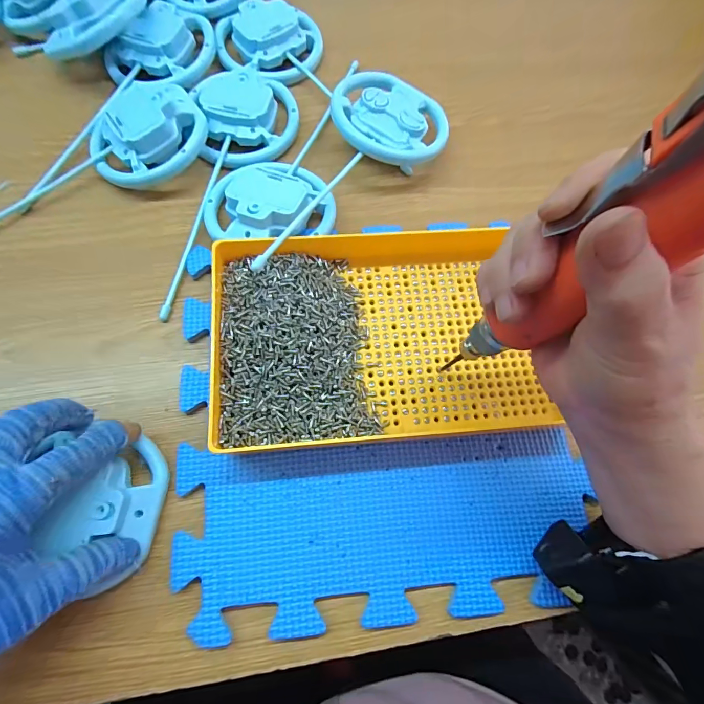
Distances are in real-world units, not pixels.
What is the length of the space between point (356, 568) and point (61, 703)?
0.181 m

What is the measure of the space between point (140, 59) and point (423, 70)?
0.282 meters

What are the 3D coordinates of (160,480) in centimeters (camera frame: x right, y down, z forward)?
(-12.6, 8.5, 25.7)

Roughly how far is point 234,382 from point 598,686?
1210mm

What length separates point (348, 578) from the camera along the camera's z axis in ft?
0.792

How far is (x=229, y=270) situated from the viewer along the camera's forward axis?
0.944ft

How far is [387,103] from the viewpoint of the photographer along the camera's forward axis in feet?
1.163

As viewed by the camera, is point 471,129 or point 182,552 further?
point 471,129

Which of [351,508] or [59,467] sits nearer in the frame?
[59,467]

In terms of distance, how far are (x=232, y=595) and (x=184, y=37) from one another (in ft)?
1.580

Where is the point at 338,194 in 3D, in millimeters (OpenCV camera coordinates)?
(-12, -141, 359)

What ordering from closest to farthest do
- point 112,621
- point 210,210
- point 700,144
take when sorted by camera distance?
point 700,144 < point 112,621 < point 210,210

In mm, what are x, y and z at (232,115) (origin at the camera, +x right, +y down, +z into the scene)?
(-104, -204, 349)

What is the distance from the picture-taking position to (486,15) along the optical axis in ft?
1.358

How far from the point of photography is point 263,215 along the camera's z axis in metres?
0.301

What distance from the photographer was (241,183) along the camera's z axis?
31.7cm

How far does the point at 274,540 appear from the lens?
246 mm

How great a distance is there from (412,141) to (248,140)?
14.5 centimetres

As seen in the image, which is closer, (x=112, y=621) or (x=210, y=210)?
(x=112, y=621)

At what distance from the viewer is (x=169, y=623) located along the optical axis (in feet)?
0.761

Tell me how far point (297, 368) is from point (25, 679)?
0.233 m

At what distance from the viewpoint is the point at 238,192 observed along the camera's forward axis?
12.30 inches

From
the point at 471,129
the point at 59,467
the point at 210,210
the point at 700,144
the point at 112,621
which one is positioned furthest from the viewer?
the point at 471,129
